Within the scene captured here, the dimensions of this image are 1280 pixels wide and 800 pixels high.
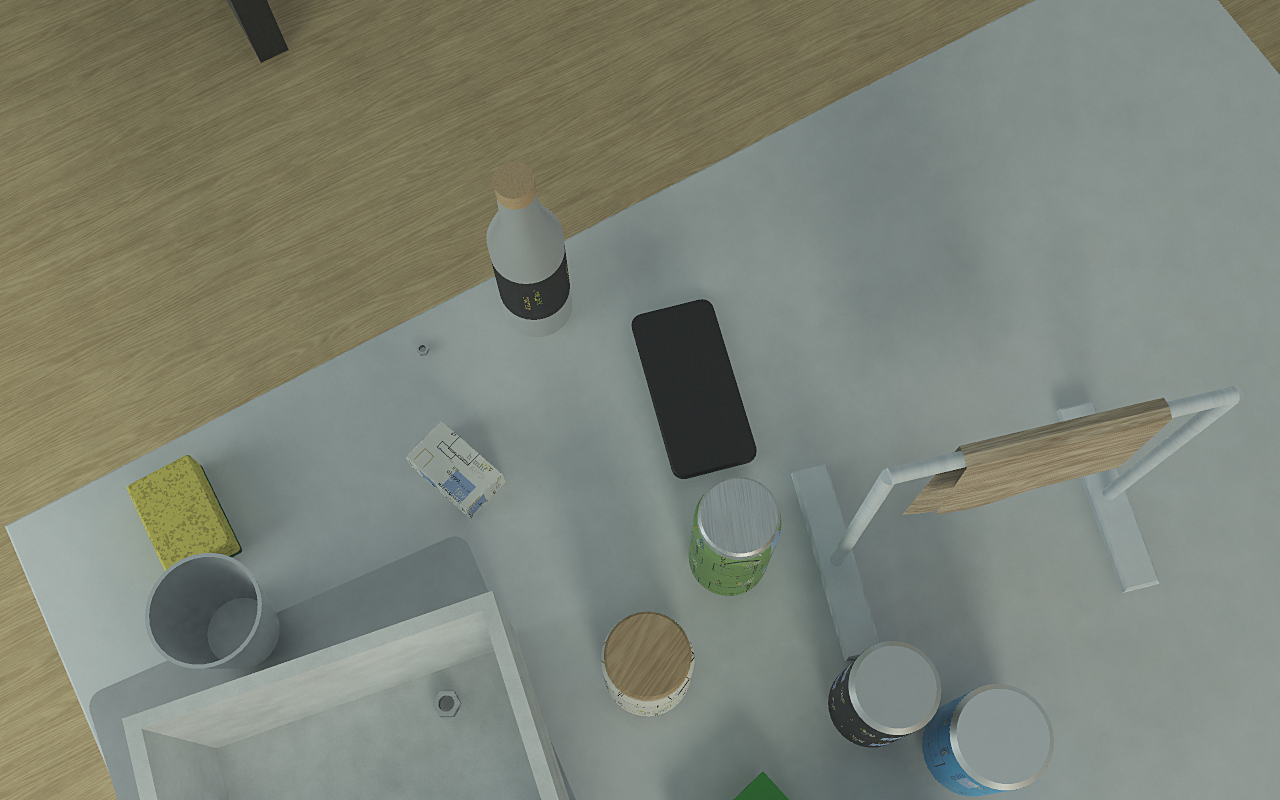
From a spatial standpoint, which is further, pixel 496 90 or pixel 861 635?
pixel 496 90

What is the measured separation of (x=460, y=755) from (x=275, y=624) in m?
0.180

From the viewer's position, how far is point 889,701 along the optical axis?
953 mm

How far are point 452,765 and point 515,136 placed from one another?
1156 millimetres

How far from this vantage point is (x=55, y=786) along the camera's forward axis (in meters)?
1.697

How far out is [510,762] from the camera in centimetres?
105.5

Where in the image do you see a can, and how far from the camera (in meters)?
(884, 694), 0.954 meters

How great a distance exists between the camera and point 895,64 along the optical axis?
6.657ft

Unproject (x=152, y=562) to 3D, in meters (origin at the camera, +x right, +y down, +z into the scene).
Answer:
(-0.402, 0.134, 1.111)

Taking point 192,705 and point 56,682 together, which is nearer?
point 192,705

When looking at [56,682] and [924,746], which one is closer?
[924,746]

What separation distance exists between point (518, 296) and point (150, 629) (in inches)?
14.85

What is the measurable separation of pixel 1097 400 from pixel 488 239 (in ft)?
1.754

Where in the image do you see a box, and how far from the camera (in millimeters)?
(456, 469), 1106 millimeters

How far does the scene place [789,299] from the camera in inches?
46.63

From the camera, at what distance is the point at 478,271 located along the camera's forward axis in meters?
1.923

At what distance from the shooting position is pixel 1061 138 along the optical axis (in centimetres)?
123.5

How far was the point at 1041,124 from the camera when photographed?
1.239 meters

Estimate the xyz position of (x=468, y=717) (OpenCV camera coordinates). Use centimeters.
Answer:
(-13.6, 25.1, 106.7)
